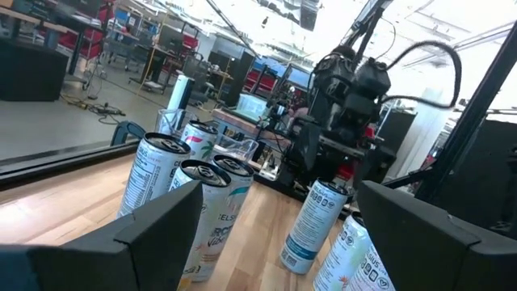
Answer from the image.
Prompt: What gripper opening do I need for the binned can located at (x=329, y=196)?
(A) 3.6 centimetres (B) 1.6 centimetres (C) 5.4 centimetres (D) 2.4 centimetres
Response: (C) 5.4 centimetres

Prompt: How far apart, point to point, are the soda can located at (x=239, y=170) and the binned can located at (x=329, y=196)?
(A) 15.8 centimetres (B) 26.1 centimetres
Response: (A) 15.8 centimetres

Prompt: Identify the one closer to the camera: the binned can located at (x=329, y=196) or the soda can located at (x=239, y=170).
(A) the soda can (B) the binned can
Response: (A) the soda can

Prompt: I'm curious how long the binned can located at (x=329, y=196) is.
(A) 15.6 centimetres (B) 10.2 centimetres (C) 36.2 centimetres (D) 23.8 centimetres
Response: (A) 15.6 centimetres

